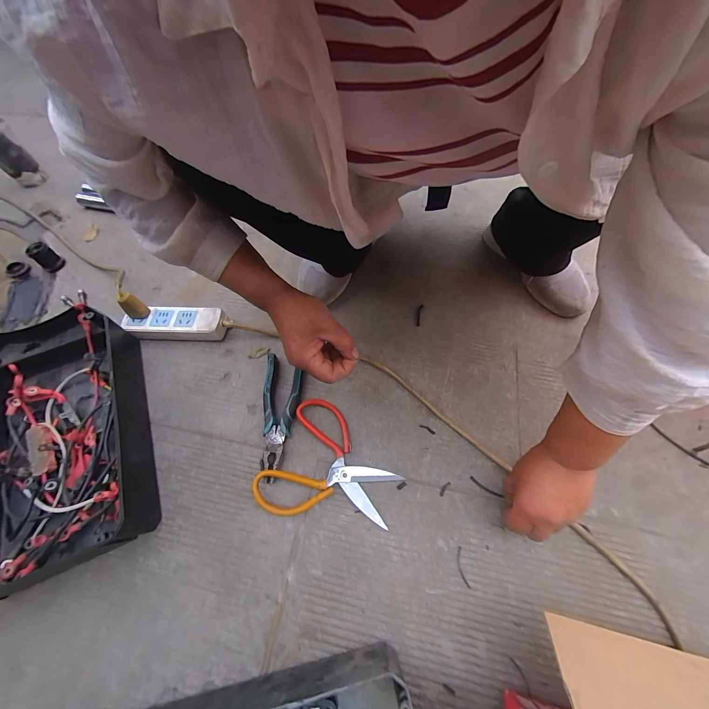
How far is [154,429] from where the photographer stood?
46.2cm

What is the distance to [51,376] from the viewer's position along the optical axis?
1.639 ft

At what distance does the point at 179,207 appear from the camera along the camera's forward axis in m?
0.295

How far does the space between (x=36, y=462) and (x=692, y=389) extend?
0.738 meters

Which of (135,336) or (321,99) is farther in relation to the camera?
(135,336)

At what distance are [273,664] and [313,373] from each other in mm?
336

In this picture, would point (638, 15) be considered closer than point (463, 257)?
Yes

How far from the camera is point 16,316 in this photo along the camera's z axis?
58.9cm

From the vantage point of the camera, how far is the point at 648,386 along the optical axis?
9.16 inches

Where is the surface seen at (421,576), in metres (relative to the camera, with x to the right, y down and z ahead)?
(0.084, 0.277, 0.373)

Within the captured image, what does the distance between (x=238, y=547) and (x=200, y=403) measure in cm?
21.8

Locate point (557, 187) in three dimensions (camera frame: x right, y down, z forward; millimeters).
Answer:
(154, -127, 227)

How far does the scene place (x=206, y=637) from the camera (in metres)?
0.355

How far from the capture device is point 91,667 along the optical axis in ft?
1.142

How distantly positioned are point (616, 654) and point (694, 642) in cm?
19.2

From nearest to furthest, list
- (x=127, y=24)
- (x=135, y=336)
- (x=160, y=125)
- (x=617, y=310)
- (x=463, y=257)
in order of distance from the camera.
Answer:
(x=127, y=24)
(x=160, y=125)
(x=617, y=310)
(x=135, y=336)
(x=463, y=257)

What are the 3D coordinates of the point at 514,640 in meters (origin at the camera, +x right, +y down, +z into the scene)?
(0.185, 0.331, 0.346)

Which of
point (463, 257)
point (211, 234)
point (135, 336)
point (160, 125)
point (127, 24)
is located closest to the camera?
point (127, 24)

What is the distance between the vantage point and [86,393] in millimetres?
487

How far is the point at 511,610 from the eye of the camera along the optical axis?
14.11 inches

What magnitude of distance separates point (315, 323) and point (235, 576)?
0.337 m

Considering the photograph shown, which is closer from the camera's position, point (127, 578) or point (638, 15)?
point (638, 15)

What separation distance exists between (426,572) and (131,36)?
528 millimetres
